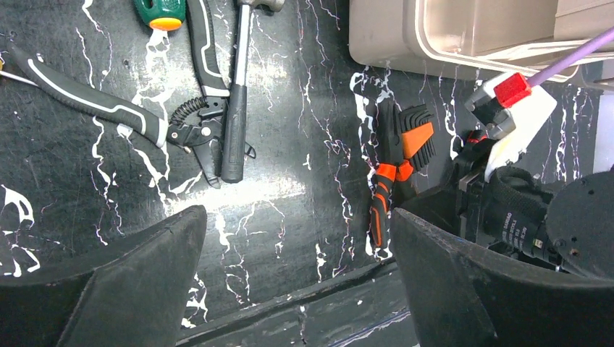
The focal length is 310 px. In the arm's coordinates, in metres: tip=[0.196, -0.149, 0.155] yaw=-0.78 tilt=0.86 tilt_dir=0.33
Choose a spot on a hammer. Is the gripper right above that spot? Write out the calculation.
Hammer: pixel (233, 153)
Going straight down, the gripper lands at: (229, 179)
Offset right in the picture ≈ 0.004 m
Offset up in the picture ≈ 0.022 m
Picture right, in the arm's axes = (cos(yaw), sin(yaw)) = (cos(-0.78), sin(-0.78)) = (0.711, -0.703)
Picture up, in the arm's axes = (-sin(yaw), cos(yaw)) = (0.703, 0.711)
Move = offset right × picture right + offset up × picture up = 0.004 × (0.711, -0.703) + 0.022 × (0.703, 0.711) = (0.018, 0.013) m
Target = tip + move = (0.196, -0.149) + (0.018, 0.013) = (0.214, -0.136) m
Distance to move = √(0.018² + 0.013²) = 0.022 m
Lined up (within 0.02 m)? 0.022 ≥ 0.02, so no
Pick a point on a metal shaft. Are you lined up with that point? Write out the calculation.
Metal shaft: pixel (240, 75)
Going straight down, the gripper lands at: (229, 179)
Offset right in the picture ≈ 0.011 m
Offset up in the picture ≈ 0.086 m
Picture right, in the arm's axes = (cos(yaw), sin(yaw)) = (cos(-0.78), sin(-0.78)) = (0.711, -0.703)
Picture up, in the arm's axes = (-sin(yaw), cos(yaw)) = (0.703, 0.711)
Move = offset right × picture right + offset up × picture up = 0.011 × (0.711, -0.703) + 0.086 × (0.703, 0.711) = (0.068, 0.053) m
Target = tip + move = (0.196, -0.149) + (0.068, 0.053) = (0.264, -0.096) m
Distance to move = √(0.068² + 0.053²) = 0.086 m
Lined up (within 0.02 m)? 0.086 ≥ 0.02, so no
